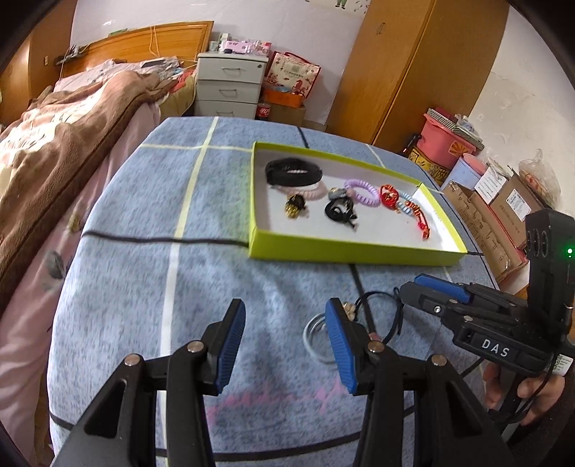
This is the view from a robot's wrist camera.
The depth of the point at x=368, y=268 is 20.1 centimetres.
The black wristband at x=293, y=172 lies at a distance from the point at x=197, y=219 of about 11.0 centimetres.
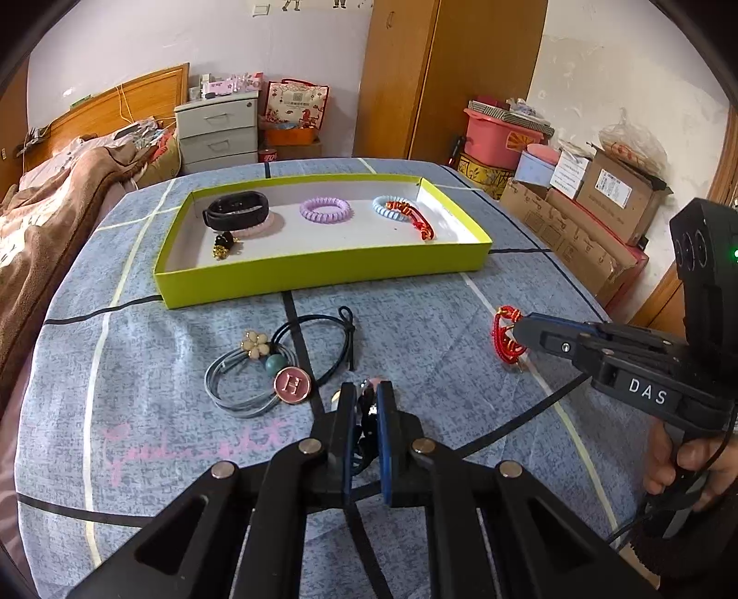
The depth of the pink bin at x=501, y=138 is 82.6 centimetres.
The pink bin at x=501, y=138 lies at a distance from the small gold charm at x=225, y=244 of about 107.3 centimetres.
